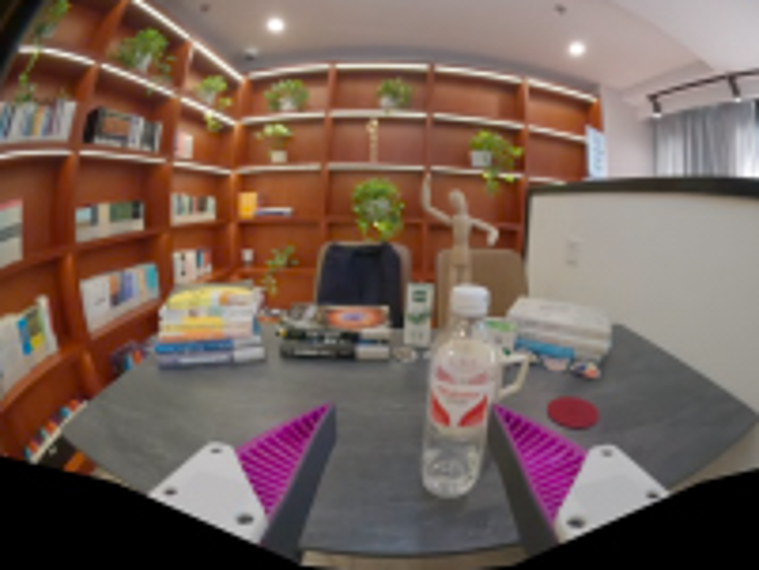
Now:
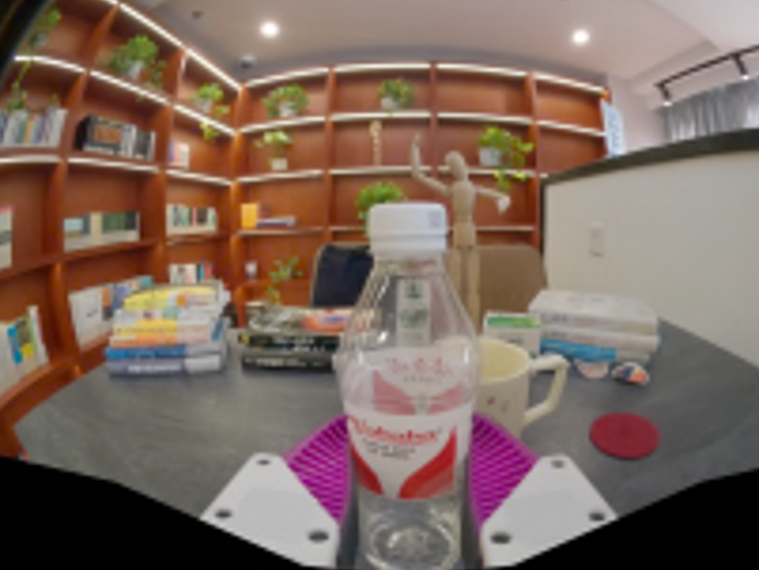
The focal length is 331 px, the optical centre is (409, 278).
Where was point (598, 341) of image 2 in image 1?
[561, 342]
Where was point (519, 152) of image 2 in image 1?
[509, 156]
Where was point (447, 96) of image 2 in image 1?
[443, 97]
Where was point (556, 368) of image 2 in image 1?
[523, 361]
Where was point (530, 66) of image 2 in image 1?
[525, 72]
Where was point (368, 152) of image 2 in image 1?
[364, 148]
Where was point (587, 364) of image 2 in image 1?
[550, 359]
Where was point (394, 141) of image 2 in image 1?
[390, 139]
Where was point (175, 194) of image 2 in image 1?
[178, 183]
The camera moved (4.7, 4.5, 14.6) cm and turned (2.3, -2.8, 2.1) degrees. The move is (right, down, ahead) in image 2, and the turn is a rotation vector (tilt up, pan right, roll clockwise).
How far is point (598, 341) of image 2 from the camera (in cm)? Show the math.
In image 1: (561, 342)
Lens distortion: too large to triangulate
Estimated depth: about 45.5 cm
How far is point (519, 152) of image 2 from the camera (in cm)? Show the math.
In image 1: (509, 156)
Lens distortion: too large to triangulate
Estimated depth: about 222.8 cm
